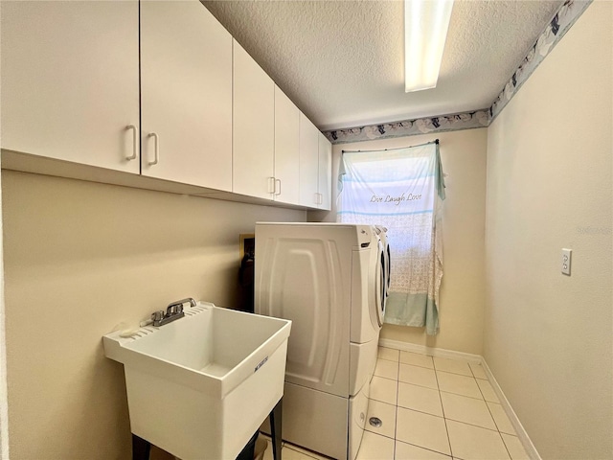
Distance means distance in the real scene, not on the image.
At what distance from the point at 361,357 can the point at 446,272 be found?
1.70 m

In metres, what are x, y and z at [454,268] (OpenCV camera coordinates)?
(1.53, 0.40, 2.54)

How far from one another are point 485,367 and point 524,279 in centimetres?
126

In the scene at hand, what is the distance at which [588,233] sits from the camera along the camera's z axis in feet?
3.52

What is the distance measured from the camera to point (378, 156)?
107 inches

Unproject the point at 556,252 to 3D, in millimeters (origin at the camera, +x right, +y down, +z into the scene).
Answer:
(1306, 118, 1288)

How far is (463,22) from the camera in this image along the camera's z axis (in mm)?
1337

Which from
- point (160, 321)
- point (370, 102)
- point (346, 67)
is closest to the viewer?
point (160, 321)

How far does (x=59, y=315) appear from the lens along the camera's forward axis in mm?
907

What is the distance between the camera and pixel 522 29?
139cm

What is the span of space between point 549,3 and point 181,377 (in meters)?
2.35

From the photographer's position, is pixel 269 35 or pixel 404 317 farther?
pixel 404 317

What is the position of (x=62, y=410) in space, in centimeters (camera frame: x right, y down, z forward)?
(-91, 68, 92)

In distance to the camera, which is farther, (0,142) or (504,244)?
(504,244)

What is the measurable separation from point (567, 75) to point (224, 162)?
1.75 m

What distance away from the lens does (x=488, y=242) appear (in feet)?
7.64

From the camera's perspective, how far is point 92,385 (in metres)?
1.01

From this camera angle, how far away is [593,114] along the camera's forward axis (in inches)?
41.6

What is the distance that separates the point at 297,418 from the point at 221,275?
1001 millimetres

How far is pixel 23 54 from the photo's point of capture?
584 millimetres

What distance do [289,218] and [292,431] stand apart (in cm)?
176

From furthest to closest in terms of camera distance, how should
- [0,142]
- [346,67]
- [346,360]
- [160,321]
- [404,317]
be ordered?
1. [404,317]
2. [346,67]
3. [346,360]
4. [160,321]
5. [0,142]

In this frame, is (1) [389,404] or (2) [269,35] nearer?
(2) [269,35]
